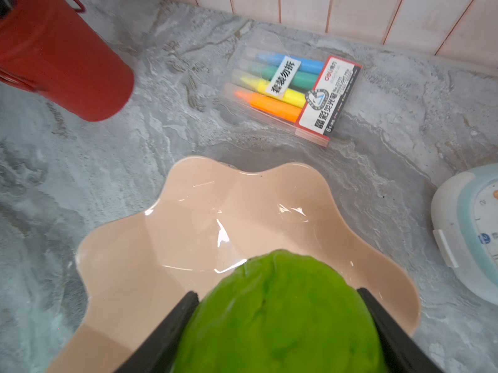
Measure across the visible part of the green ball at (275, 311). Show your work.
Actual span ~ 5.9 cm
Edge pixels: (194, 311), (368, 311)
Span in the image = 368 - 194 = 174 px
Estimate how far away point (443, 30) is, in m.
0.241
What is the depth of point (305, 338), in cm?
6.0
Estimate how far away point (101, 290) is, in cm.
15.8
